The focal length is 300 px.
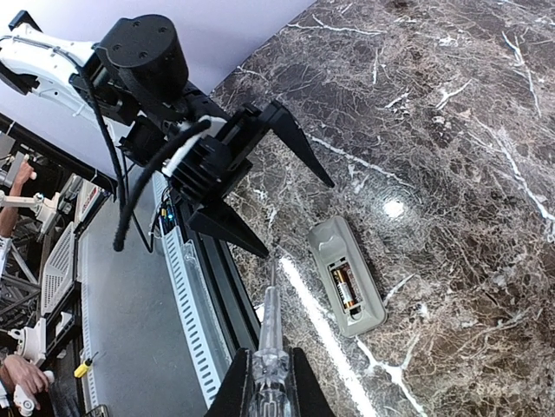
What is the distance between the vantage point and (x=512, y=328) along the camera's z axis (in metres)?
0.19

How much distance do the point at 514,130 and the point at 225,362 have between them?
0.45 metres

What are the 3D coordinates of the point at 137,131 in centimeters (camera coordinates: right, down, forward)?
(-23.6, -13.9, 48.5)

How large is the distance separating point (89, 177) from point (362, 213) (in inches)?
28.81

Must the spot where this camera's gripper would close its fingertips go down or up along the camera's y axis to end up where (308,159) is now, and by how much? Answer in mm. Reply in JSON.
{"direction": "up", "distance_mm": 93}

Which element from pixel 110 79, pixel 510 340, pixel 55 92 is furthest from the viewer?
pixel 55 92

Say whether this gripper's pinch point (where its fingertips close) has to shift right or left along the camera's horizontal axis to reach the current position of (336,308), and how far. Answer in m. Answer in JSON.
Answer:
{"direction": "right", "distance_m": 0.068}

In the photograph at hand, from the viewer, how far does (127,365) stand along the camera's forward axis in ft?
1.50

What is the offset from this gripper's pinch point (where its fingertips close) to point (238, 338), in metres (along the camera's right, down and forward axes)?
(-0.041, 0.114, 0.266)

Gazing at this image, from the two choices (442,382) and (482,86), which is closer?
(442,382)

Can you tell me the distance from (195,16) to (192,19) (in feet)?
0.04

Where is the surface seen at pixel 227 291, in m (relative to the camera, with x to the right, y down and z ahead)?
(-0.058, 0.114, 0.401)

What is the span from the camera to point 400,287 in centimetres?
27.2

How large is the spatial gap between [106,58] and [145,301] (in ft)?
1.41

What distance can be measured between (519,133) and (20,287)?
13.134 feet

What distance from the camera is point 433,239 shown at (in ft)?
0.89

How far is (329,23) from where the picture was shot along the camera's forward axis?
0.53 metres

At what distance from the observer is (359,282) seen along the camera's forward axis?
280mm

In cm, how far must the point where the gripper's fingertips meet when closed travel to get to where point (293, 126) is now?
18.0

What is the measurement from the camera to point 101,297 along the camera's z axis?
23.83 inches

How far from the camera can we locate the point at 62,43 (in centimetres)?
25.6

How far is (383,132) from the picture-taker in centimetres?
35.6

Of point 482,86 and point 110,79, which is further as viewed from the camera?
point 482,86

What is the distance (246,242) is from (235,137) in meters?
0.09

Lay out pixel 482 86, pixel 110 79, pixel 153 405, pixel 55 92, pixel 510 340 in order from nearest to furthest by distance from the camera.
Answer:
pixel 510 340
pixel 110 79
pixel 482 86
pixel 55 92
pixel 153 405

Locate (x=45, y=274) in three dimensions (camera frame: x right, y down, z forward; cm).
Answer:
(-94.4, 27.5, 98.9)

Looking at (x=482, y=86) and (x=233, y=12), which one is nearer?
(x=482, y=86)
